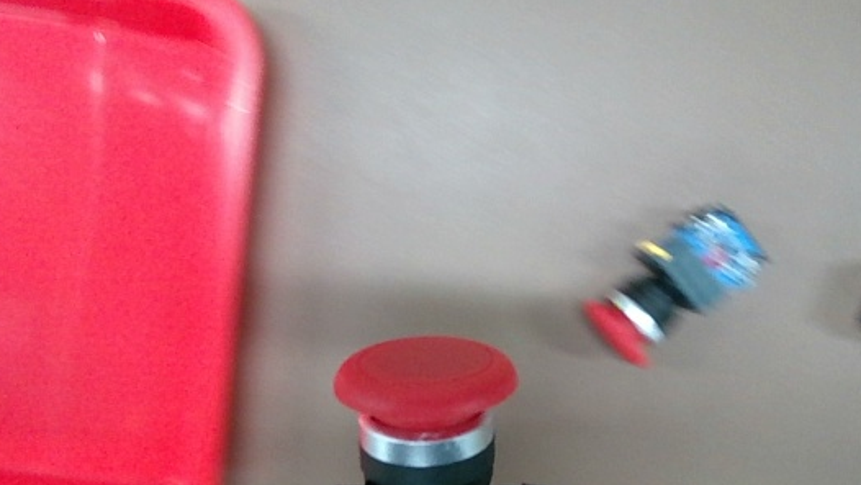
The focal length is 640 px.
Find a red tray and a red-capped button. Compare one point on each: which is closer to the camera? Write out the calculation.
Red tray: pixel (107, 74), depth ~ 28.9 cm
Red-capped button: pixel (428, 382), depth ~ 13.0 cm
Comparison: 13.0 < 28.9
Answer: red-capped button
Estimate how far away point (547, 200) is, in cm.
30.4
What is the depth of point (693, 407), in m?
0.318
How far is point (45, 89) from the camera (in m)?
0.289
